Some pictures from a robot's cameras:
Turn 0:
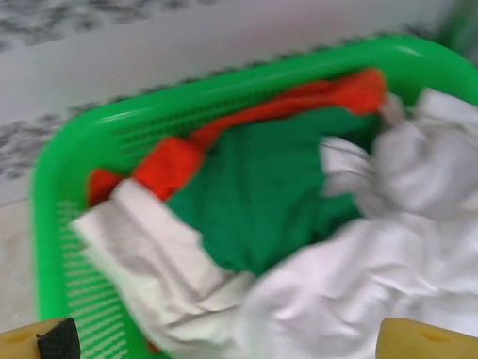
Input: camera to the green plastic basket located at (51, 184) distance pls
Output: Seen from the camera, the green plastic basket located at (51, 184) lies at a depth of 27.8 centimeters.
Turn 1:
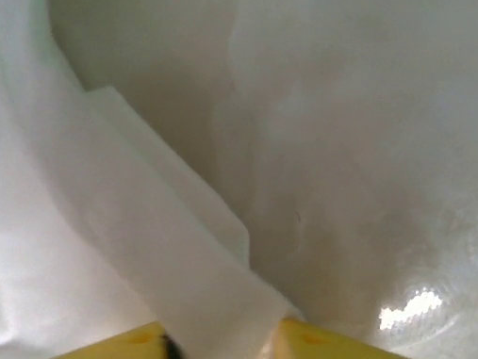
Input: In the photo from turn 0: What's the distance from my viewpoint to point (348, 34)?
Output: The distance between the lens and point (348, 34) is 32.7 centimeters.
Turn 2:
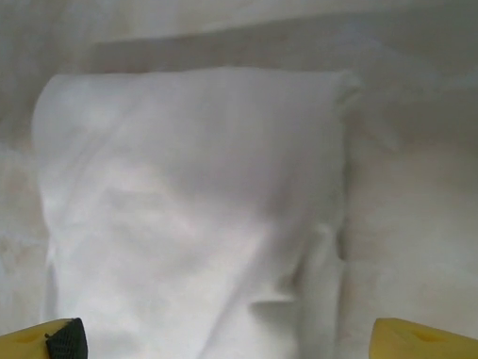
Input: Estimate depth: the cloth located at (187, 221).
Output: Measured from the camera, the cloth located at (187, 221) is 14.1 centimeters away.
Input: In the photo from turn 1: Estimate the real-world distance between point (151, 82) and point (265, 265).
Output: The direct distance between point (151, 82) and point (265, 265) works out to 5.1 centimeters.
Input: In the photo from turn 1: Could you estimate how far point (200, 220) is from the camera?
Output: Point (200, 220) lies at roughly 8.4 centimeters from the camera.
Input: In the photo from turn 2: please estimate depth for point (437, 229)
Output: Point (437, 229) is at a depth of 14.3 centimeters.
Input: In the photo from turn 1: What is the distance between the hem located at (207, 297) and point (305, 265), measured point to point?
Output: Taking depth into account, the hem located at (207, 297) and point (305, 265) are 2.5 centimeters apart.
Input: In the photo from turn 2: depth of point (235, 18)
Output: The camera sees point (235, 18) at a depth of 18.7 centimeters.
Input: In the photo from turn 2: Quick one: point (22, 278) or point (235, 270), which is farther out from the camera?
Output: Seen from the camera, of point (235, 270) and point (22, 278) the further one is point (22, 278).
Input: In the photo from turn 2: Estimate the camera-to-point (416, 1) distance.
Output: Point (416, 1) sits 14.9 centimeters from the camera.
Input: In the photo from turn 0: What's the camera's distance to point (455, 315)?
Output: Point (455, 315) has a depth from the camera of 20.1 centimeters.
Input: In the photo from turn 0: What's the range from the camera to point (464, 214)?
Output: Point (464, 214) is at a depth of 22.2 centimeters.
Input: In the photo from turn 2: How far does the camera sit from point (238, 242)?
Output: The distance from the camera to point (238, 242) is 13.0 centimeters.
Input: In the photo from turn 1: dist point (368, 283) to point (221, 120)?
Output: Going straight from point (368, 283) to point (221, 120) covers 5.1 centimeters.
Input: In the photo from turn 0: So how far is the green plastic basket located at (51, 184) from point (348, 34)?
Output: The distance from the green plastic basket located at (51, 184) to point (348, 34) is 27.4 centimeters.
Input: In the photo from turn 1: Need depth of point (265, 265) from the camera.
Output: Point (265, 265) is at a depth of 9.1 centimeters.
